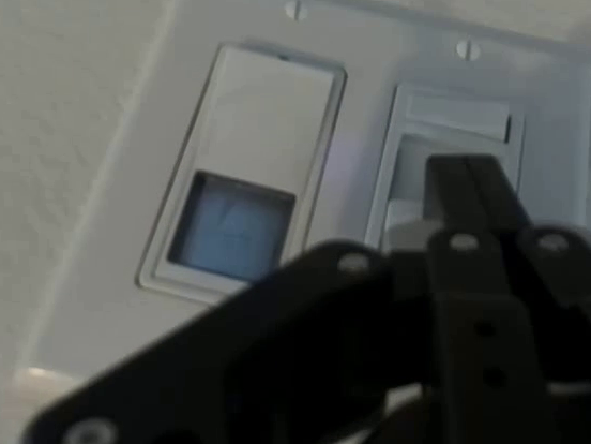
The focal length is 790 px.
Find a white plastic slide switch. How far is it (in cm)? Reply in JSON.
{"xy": [247, 176], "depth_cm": 18.3}
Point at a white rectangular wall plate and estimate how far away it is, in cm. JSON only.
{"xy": [489, 85], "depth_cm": 20.5}
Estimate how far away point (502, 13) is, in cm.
22.3
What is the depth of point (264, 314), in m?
0.11
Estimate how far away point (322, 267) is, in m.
0.12
